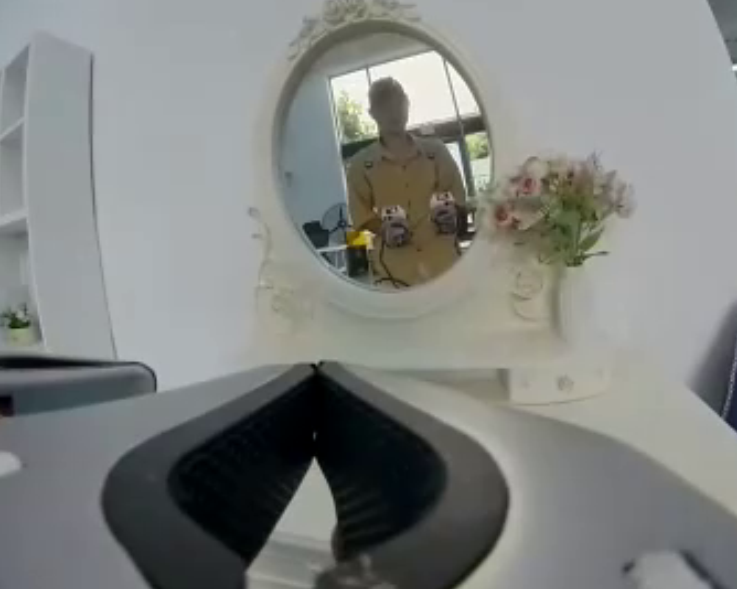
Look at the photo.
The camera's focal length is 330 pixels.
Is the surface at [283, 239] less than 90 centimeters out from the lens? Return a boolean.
true
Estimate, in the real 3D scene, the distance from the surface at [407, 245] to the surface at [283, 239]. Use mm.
A string stretched from the surface at [407, 245] to the surface at [283, 239] would measure 264 millimeters.
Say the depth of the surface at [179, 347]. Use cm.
From the lens, the surface at [179, 347] is about 88.6 centimeters away.
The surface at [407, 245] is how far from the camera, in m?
The z-distance from the camera to the surface at [407, 245] is 0.671 meters.
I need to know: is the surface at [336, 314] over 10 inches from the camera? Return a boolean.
true
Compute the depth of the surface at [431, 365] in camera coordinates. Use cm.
The z-distance from the camera to the surface at [431, 365] is 58.4 centimeters.
